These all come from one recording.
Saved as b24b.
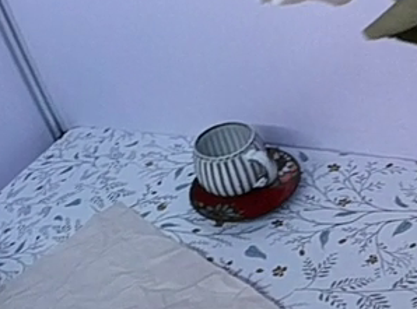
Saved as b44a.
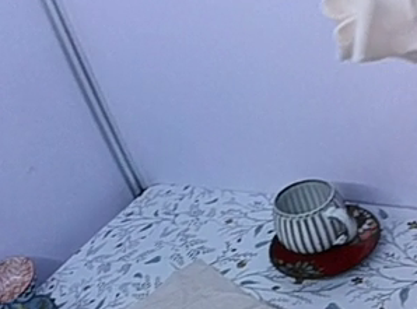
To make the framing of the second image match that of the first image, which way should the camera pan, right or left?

right

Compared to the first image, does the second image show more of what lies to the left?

yes

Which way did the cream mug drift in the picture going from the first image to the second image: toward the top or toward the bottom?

toward the bottom

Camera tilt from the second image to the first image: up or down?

down

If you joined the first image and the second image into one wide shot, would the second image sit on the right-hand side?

no

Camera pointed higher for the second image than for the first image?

yes

